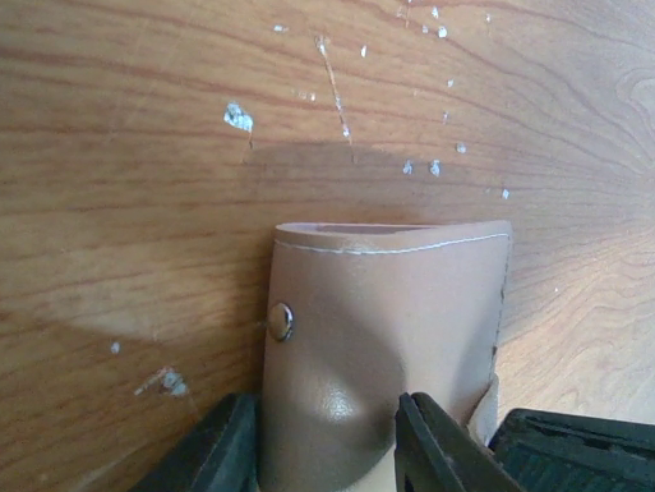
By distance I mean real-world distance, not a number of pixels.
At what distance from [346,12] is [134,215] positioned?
5.9 cm

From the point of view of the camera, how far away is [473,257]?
116mm

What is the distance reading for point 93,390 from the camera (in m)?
0.075

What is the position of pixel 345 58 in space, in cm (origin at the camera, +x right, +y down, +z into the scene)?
(0.4, -3.8, 10.2)

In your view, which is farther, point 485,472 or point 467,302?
point 467,302

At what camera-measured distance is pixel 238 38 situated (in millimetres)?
83

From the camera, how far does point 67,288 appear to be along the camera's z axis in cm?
7.0

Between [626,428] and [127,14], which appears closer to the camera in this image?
[127,14]

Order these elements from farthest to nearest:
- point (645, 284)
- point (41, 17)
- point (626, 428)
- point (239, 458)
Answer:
point (645, 284)
point (626, 428)
point (239, 458)
point (41, 17)

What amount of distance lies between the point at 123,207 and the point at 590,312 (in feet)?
0.846

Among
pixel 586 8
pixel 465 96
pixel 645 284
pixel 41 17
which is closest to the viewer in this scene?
pixel 41 17

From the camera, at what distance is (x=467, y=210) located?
0.149 m

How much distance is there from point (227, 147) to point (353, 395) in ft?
0.159

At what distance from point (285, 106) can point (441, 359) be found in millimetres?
63

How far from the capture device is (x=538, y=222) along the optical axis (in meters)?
0.191

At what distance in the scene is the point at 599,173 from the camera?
234mm

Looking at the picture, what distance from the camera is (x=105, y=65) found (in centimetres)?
6.8

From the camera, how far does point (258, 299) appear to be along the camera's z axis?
96 millimetres

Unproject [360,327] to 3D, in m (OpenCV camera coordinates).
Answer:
(0.006, 0.014, 0.087)

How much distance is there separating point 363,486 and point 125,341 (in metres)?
0.051

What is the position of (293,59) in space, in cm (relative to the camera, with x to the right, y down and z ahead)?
(-0.6, -3.5, 9.2)

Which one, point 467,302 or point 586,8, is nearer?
point 467,302

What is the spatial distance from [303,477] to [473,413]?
0.199 feet
